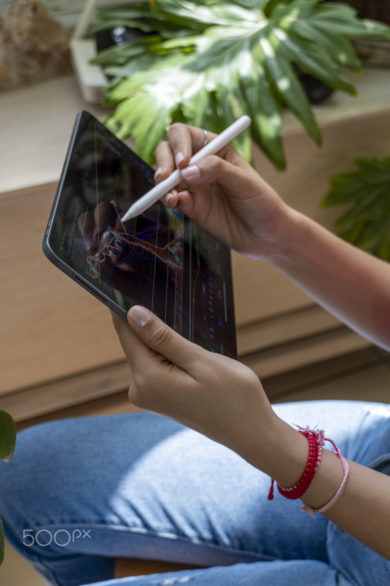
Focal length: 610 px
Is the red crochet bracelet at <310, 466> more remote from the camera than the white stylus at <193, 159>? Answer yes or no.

No.

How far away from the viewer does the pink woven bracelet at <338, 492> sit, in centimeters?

46.8

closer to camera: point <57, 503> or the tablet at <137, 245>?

tablet at <137, 245>

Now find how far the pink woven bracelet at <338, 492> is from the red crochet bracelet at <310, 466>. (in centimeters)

3.0

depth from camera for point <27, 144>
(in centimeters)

75.4

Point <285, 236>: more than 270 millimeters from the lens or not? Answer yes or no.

Yes.

